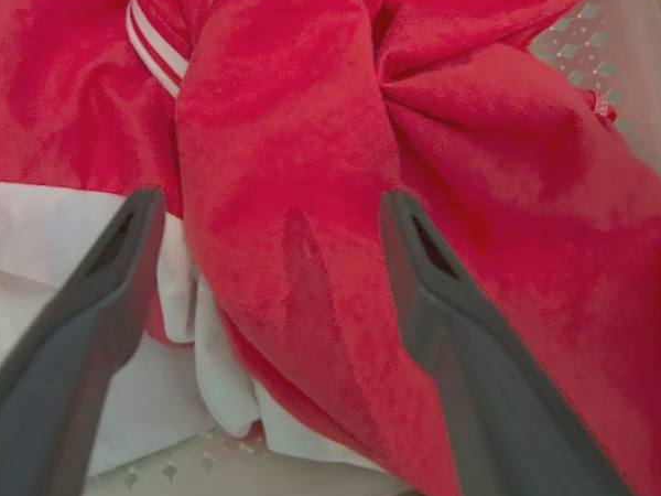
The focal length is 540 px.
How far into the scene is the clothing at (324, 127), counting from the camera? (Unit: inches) It's 6.3in away.
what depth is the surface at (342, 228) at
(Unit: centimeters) 16.1cm or so.
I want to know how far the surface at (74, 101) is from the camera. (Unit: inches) It's about 6.5in away.
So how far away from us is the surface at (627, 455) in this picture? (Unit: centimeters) I'd estimate 15.4cm.
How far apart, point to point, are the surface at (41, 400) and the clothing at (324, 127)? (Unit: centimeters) It comes to 11.5cm.
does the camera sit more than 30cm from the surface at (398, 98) No
